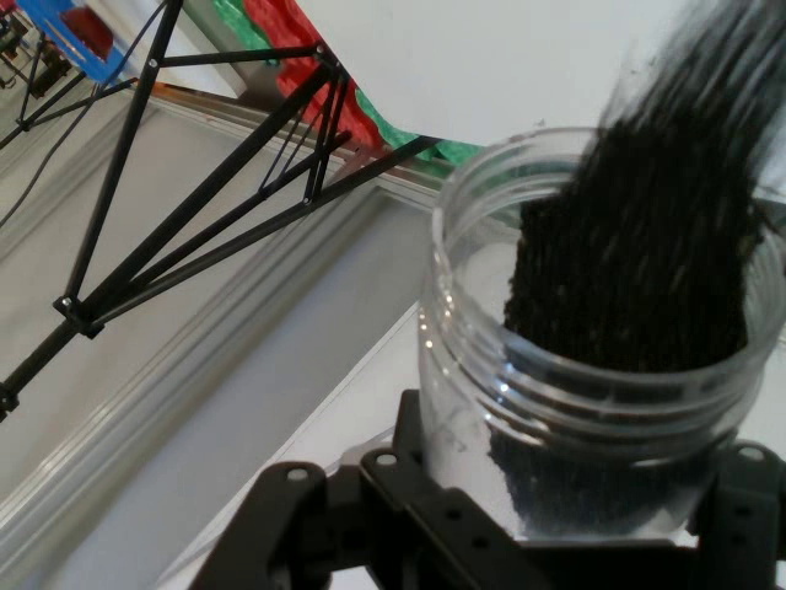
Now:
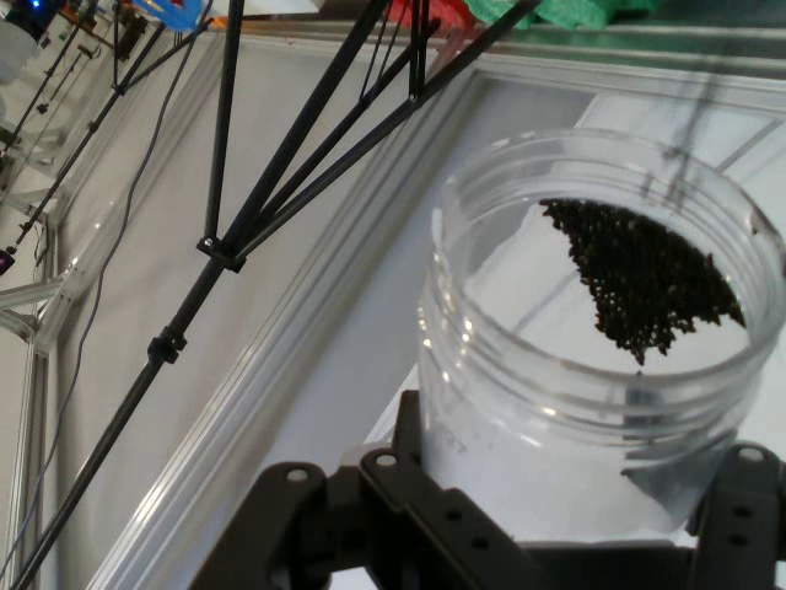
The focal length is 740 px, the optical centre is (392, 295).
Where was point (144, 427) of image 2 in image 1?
out of view
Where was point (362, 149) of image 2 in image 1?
[248, 240]
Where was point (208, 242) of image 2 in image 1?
[66, 302]
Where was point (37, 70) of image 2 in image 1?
out of view
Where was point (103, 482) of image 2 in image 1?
out of view
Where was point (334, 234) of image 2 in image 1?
[208, 315]
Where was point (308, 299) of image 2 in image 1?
[167, 377]
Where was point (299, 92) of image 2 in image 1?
[206, 168]
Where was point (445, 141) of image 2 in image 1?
[336, 246]
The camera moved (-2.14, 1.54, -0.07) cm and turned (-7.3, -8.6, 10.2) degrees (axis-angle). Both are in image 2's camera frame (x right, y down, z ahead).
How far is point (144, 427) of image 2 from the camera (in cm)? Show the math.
Same point in image 1: out of view, so can't triangulate
Depth by eye ≈ 170.5 cm
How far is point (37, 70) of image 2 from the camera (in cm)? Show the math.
Same point in image 1: out of view, so can't triangulate
Depth by eye ≈ 425.9 cm
